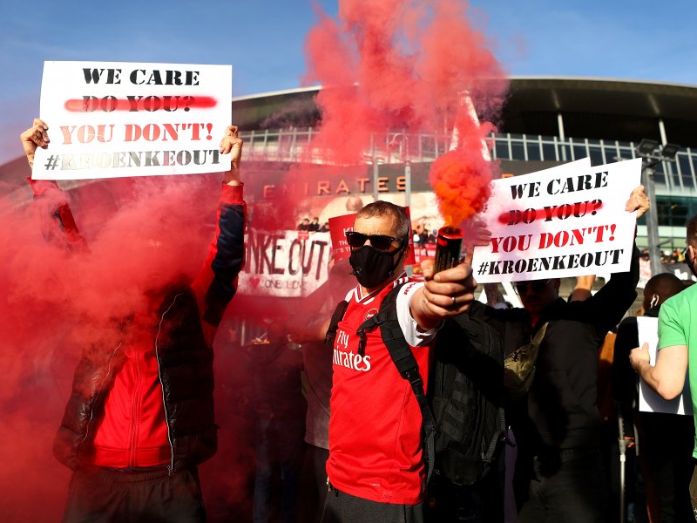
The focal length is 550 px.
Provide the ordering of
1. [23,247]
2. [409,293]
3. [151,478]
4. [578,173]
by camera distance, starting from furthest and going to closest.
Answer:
1. [578,173]
2. [23,247]
3. [151,478]
4. [409,293]

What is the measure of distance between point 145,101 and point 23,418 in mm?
2131

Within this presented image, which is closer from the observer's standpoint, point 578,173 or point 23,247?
point 23,247

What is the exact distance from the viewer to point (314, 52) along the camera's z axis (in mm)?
5202

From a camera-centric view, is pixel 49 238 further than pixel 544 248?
No

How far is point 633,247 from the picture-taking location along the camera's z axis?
3604 mm

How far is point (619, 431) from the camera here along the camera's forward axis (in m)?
4.72

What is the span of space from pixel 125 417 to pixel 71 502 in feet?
1.59

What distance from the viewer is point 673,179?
129 ft

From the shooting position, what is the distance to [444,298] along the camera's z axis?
5.34ft

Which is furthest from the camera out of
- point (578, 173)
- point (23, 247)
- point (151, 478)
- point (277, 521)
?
point (277, 521)

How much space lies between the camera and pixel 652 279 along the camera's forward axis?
4721 millimetres

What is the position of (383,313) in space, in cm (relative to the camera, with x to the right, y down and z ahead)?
(15, 23, 239)

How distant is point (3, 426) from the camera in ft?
11.0

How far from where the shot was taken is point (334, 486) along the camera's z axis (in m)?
2.51

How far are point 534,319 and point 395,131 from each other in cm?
262

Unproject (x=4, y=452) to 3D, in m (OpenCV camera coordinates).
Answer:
(-2.10, 1.17, 3.35)

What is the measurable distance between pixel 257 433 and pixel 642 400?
324 cm

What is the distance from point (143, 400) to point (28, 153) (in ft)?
5.43

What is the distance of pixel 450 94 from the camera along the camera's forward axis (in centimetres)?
464

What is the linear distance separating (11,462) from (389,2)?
4316mm

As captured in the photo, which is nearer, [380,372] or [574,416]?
[380,372]

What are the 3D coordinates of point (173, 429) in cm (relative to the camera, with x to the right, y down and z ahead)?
(-89, 86, 279)
